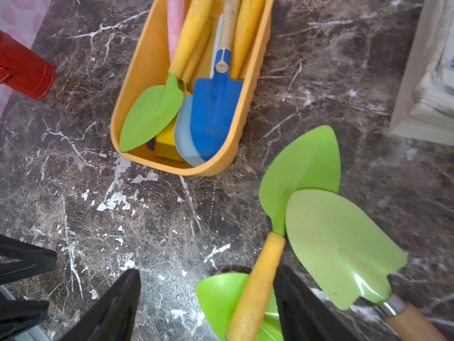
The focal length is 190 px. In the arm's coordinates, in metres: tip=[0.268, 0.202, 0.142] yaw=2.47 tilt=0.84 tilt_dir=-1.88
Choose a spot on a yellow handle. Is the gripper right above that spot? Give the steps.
Yellow handle: pixel (244, 328)
Spot straight below the gripper: (248, 255)
Gap right in the picture ≈ 0.000 m
Gap up in the picture ≈ -0.051 m
Picture right, in the arm's axes = (cos(yaw), sin(yaw)) = (cos(2.47), sin(2.47)) = (-0.783, 0.622)
Picture up, in the arm's axes = (-sin(yaw), cos(yaw)) = (-0.622, -0.783)
Move = gap right · picture right + gap up · picture up = 0.000 · (-0.783, 0.622) + (-0.051) · (-0.622, -0.783) = (0.032, 0.040) m
New position = tip + move = (0.268, 0.202) + (0.032, 0.040) = (0.300, 0.242) m
Distance to move = √(0.032² + 0.040²) = 0.051 m
Lined up (within 0.02 m)? 0.051 ≥ 0.02, so no
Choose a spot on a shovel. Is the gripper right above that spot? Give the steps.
Shovel: pixel (346, 252)
Spot straight below the gripper: (248, 255)
Gap right in the picture ≈ 0.090 m
Gap up in the picture ≈ 0.007 m
Picture right, in the arm's axes = (cos(yaw), sin(yaw)) = (cos(2.47), sin(2.47)) = (-0.783, 0.622)
Picture up, in the arm's axes = (-sin(yaw), cos(yaw)) = (-0.622, -0.783)
Move = gap right · picture right + gap up · picture up = 0.090 · (-0.783, 0.622) + 0.007 · (-0.622, -0.783) = (-0.075, 0.050) m
New position = tip + move = (0.268, 0.202) + (-0.075, 0.050) = (0.193, 0.252) m
Distance to move = √((-0.075)² + 0.050²) = 0.090 m
Lined up (within 0.02 m)? 0.090 ≥ 0.02, so no
